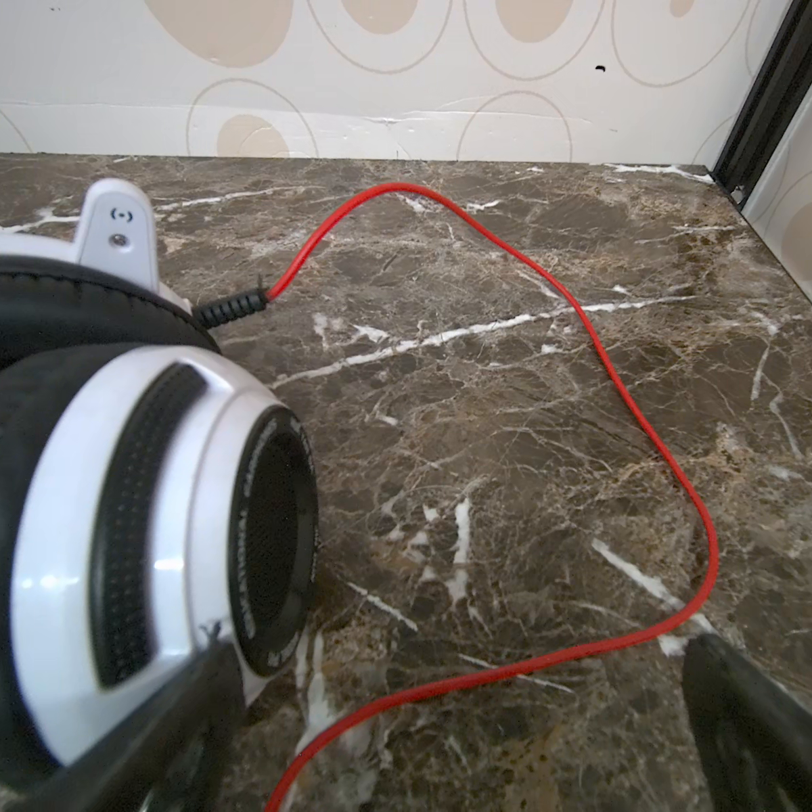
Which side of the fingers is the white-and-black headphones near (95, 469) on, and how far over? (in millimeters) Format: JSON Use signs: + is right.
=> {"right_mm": -68}
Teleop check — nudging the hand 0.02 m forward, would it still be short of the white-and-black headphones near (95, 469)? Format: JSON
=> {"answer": false}
